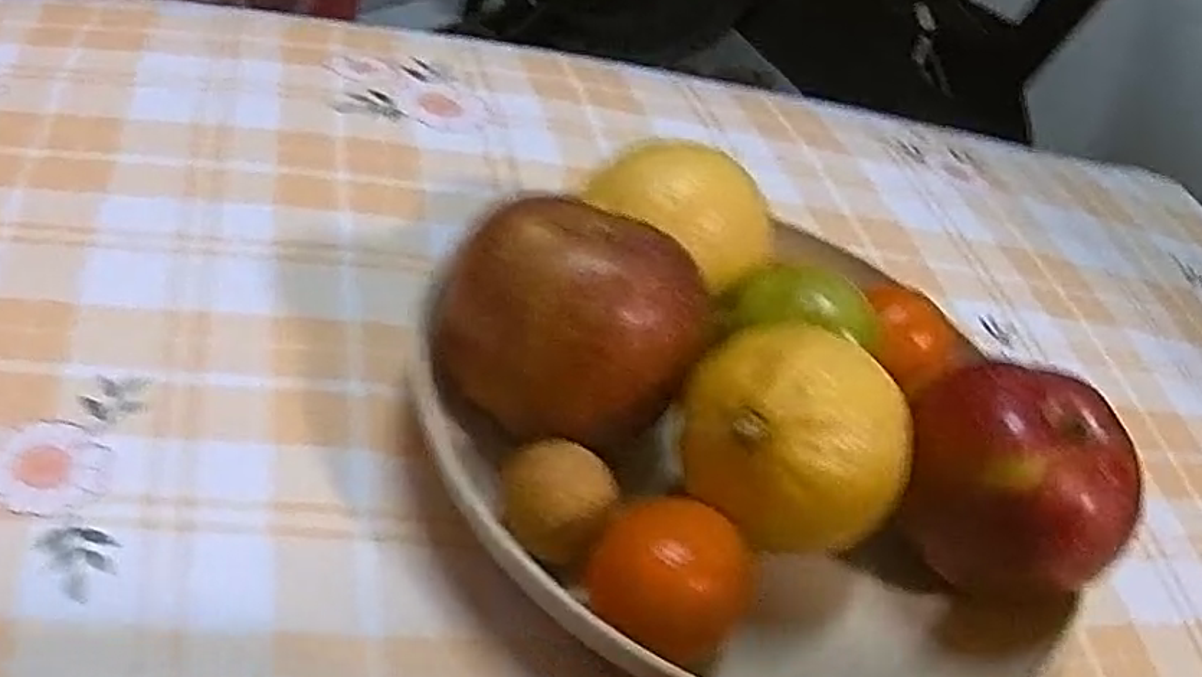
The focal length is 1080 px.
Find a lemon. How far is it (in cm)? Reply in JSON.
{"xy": [795, 438], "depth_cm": 22.2}
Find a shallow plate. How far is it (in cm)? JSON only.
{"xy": [851, 646], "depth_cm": 25.6}
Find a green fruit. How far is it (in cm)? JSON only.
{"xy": [779, 294], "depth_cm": 28.1}
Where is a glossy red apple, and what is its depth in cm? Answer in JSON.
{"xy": [1027, 477], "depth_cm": 22.7}
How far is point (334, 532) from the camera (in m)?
0.251
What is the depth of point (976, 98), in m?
1.116
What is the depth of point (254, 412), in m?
0.271
